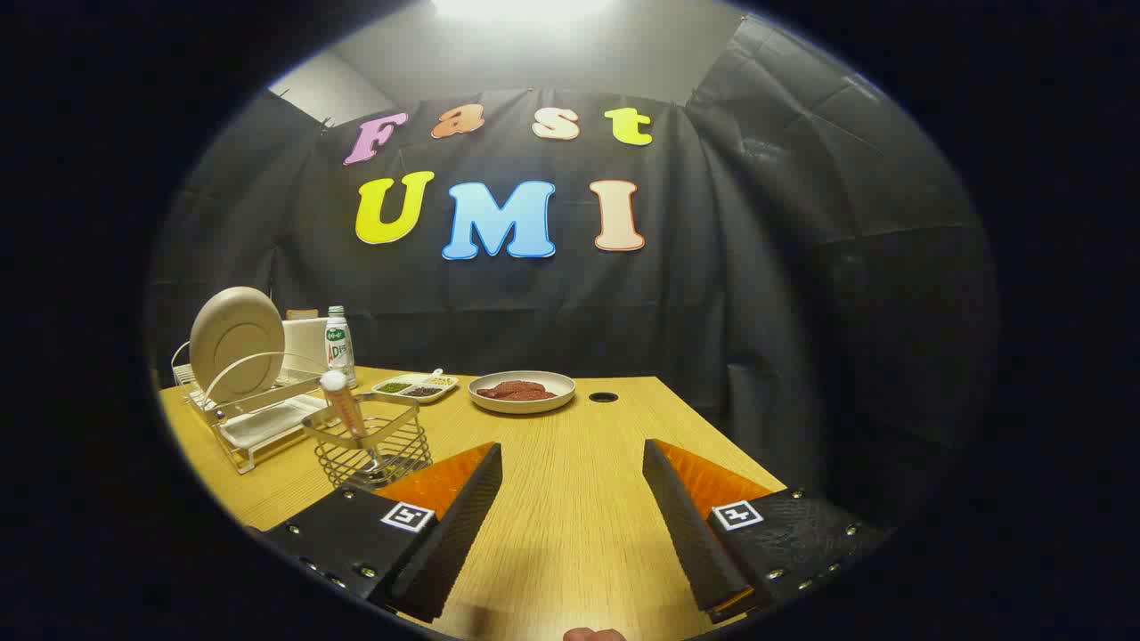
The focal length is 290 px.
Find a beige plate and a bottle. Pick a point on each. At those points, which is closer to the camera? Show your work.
Beige plate: pixel (559, 385), depth ≈ 57.5 cm
Bottle: pixel (338, 339), depth ≈ 44.8 cm
Comparison: 44.8 < 57.5
Closer: bottle
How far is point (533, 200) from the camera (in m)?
0.81
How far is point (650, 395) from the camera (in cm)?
55.0
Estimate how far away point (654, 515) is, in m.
0.18
